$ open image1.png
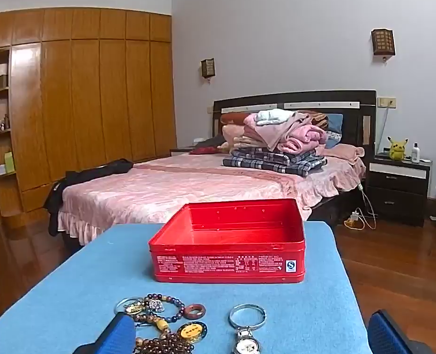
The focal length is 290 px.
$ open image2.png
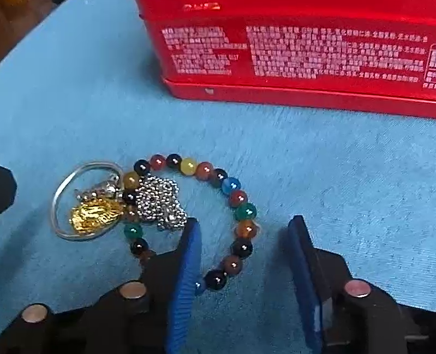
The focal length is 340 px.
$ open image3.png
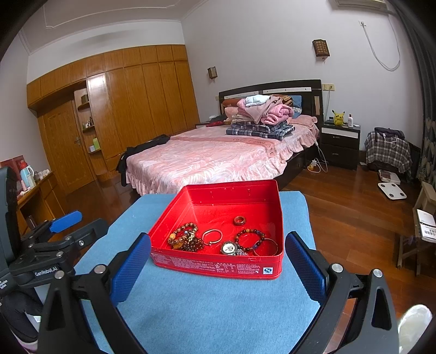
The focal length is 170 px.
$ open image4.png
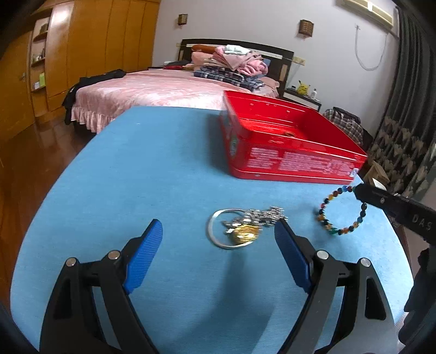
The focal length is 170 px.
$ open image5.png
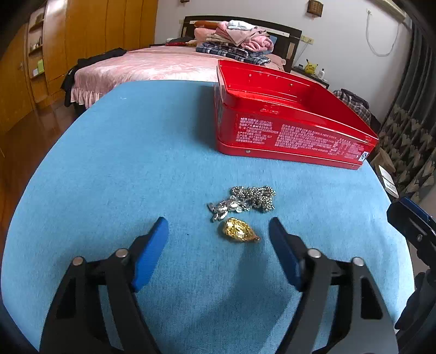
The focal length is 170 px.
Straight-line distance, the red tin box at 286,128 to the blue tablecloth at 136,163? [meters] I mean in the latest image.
Roughly 0.16 meters.
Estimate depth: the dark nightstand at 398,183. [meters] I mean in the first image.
Roughly 1.80 meters.
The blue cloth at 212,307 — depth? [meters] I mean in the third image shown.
Roughly 0.21 meters.
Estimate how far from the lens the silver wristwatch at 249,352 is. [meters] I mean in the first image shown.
Roughly 0.26 meters.
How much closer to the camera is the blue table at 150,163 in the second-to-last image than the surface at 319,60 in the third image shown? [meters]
1.17 meters.
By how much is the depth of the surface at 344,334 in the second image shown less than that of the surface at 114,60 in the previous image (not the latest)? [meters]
1.94 meters.
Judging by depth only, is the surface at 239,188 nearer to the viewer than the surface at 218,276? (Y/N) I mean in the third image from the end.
N.
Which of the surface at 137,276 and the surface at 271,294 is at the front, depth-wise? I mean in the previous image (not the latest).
The surface at 137,276.
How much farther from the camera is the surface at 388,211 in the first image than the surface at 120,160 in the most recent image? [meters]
1.72 meters.
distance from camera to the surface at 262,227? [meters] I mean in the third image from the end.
Roughly 0.35 meters.
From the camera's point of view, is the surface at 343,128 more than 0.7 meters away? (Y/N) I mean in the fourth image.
Y.
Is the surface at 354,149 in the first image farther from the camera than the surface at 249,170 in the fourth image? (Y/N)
Y.
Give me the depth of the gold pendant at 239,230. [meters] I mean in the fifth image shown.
Roughly 0.12 meters.
